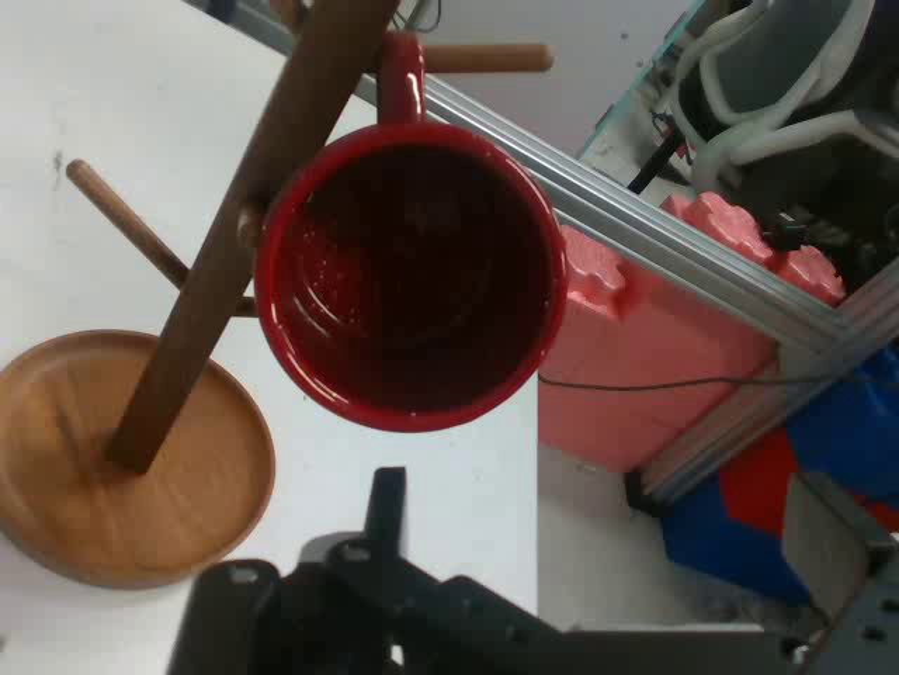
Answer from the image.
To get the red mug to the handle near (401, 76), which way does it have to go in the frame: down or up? up
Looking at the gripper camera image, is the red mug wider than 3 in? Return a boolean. true
